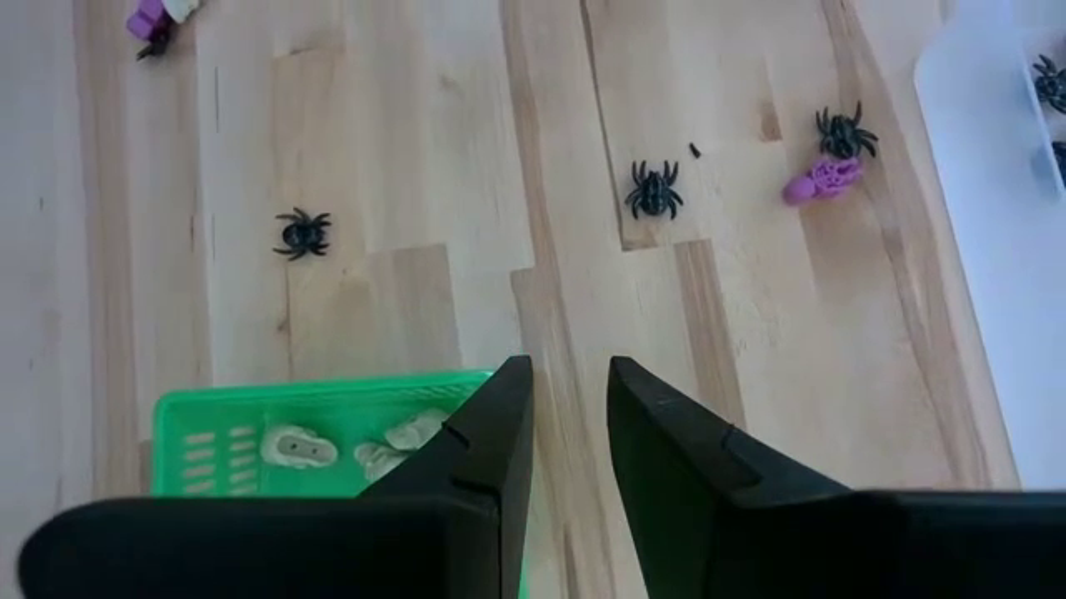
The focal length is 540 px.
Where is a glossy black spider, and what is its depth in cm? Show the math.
Pixel: (305, 230)
Opposite edges: (282, 233), (325, 237)
Size in the image = sqrt((325 - 282)**2 + (237 - 233)**2) = 43 px
True size ~ 2.4 cm
Depth = focal length * true size / size in the image = 540 * 2.4 / 43 = 30.1 cm
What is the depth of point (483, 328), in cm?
26.9
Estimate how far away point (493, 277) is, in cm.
27.2
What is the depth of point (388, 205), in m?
0.283
